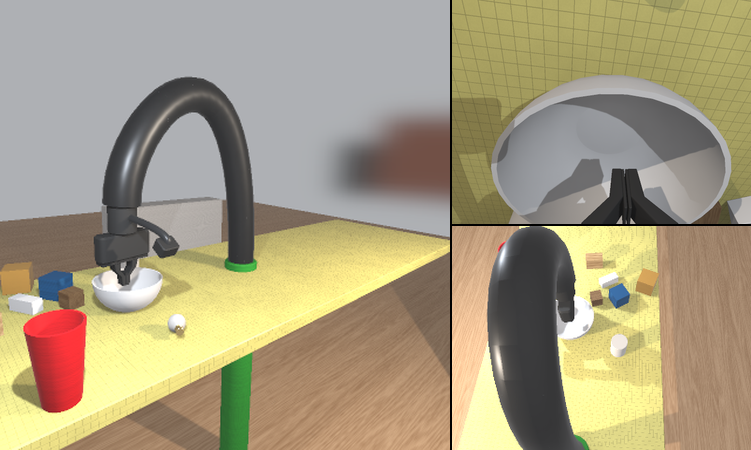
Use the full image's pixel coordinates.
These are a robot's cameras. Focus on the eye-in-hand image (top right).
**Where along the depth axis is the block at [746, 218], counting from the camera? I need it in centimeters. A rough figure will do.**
Approximately 21 cm

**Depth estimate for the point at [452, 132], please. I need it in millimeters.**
Approximately 184 mm

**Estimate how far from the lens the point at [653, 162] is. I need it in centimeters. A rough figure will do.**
Approximately 18 cm

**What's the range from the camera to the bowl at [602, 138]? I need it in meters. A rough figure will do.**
Approximately 0.18 m

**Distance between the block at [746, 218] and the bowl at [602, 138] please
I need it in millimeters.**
Approximately 170 mm

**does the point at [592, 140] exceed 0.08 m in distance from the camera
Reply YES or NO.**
YES

